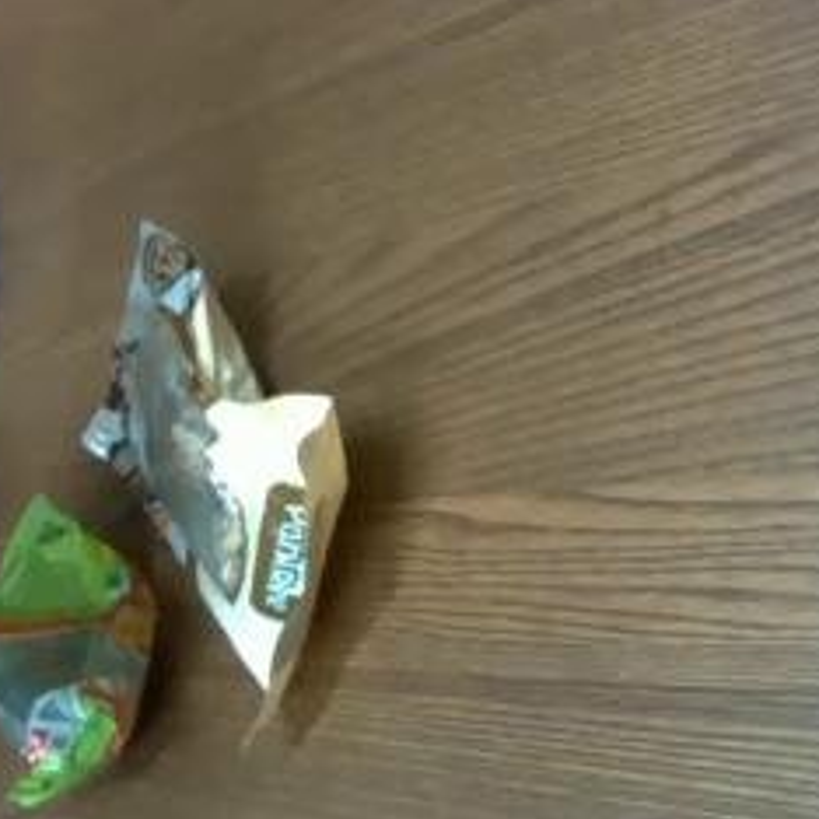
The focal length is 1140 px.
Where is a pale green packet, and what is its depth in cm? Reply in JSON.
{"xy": [68, 610], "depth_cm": 57.5}
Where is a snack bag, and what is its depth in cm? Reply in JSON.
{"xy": [232, 453], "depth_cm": 48.3}
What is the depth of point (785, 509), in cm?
38.2
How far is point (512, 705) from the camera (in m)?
0.446
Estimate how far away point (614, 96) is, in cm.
43.9
